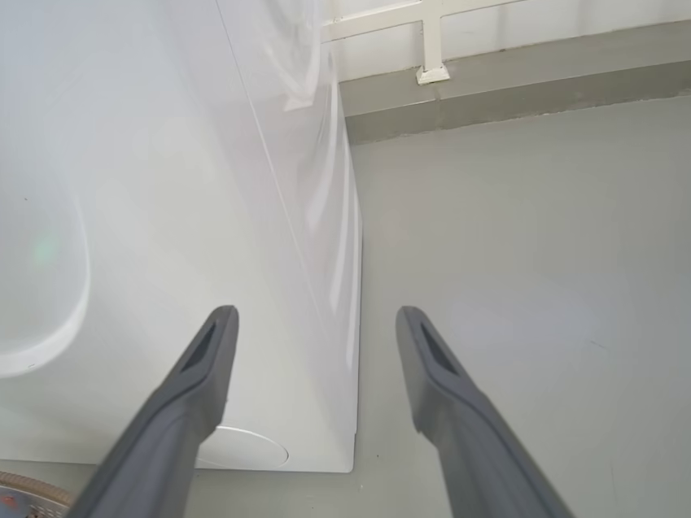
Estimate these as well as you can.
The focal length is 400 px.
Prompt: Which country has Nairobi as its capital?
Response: Nairobi is the capital of Kenya.

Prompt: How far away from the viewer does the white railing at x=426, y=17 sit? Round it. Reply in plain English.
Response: Depth: 79 cm.

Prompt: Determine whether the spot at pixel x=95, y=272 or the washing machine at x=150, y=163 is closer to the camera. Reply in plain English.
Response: That's the washing machine at x=150, y=163.

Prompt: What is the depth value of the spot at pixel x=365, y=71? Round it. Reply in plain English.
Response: Looks like 93 cm.

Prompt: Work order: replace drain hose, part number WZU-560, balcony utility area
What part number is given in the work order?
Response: WZU-560

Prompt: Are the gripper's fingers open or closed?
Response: Open

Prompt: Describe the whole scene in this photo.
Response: A large, glossy white appliance with a round feature on its front stands on a smooth grey floor. A pale railing is fixed to a low grey ledge at the back, and two grey gripper fingers reach in from the bottom. Part of a round, patterned object shows in the lower left corner.

